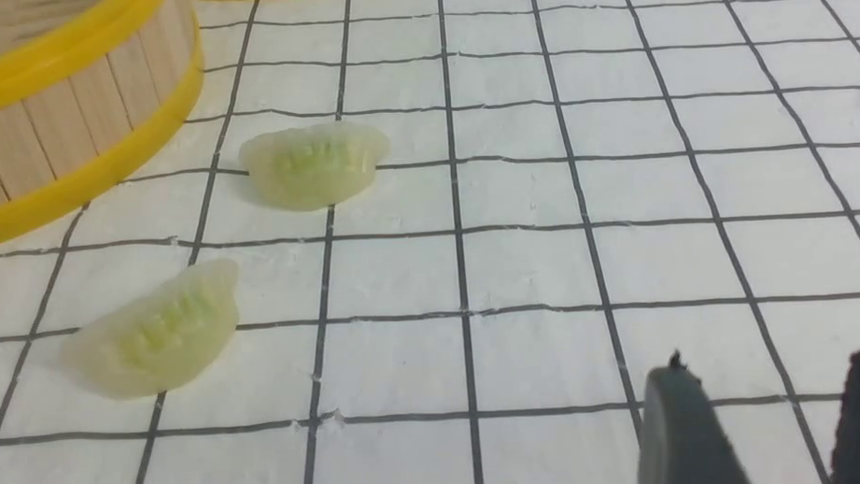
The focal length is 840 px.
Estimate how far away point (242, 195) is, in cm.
32.8
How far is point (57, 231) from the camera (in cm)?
31.9
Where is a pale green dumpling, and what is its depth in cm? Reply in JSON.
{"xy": [311, 163], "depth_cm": 30.7}
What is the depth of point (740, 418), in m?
0.24
